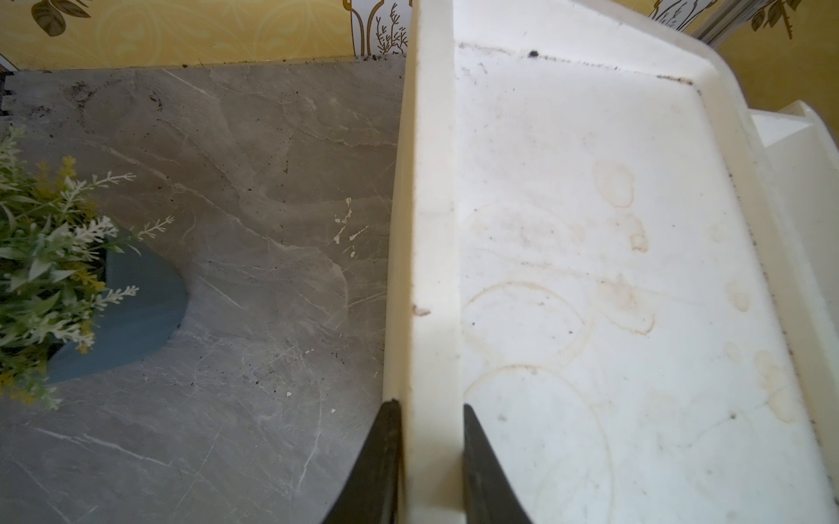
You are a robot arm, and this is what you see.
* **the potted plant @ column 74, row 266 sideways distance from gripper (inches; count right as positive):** -8.5
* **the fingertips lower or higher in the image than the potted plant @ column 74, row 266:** lower
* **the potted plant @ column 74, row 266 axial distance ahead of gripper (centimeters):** 9.7
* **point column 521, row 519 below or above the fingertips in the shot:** below
